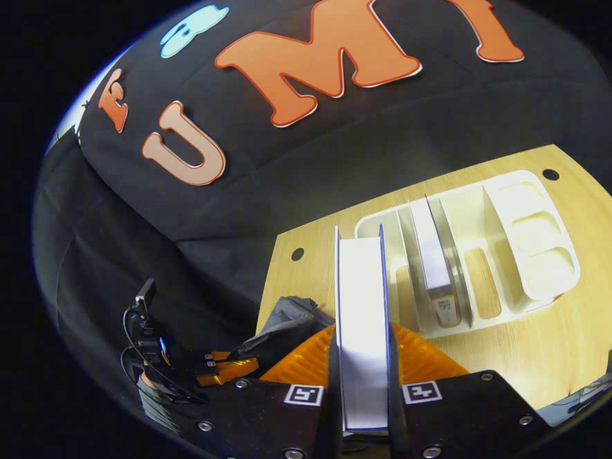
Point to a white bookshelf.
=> (534, 244)
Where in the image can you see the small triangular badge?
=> This image doesn't seem to have a small triangular badge in it.
